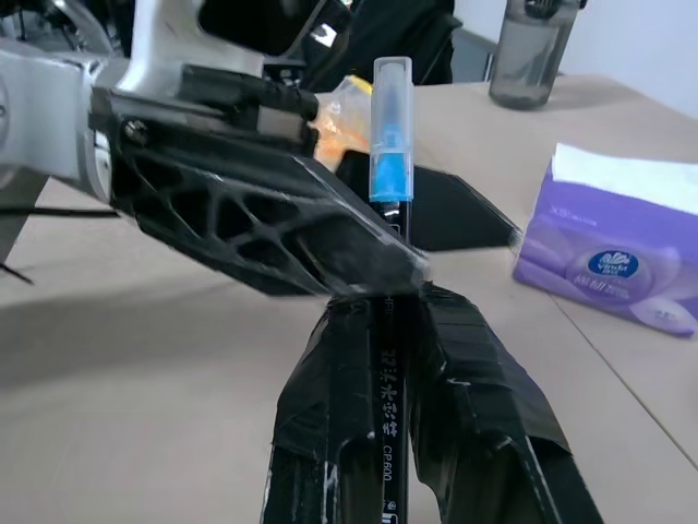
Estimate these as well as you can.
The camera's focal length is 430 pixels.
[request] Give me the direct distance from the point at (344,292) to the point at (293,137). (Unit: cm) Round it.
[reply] About 7 centimeters.
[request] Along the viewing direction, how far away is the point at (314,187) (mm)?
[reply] About 83 millimeters.
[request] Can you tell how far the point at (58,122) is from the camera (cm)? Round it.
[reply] About 16 centimeters.
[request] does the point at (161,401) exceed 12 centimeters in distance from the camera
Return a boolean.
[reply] True
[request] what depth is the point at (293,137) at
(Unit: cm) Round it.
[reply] About 14 centimeters.
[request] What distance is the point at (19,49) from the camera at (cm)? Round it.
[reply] About 16 centimeters.
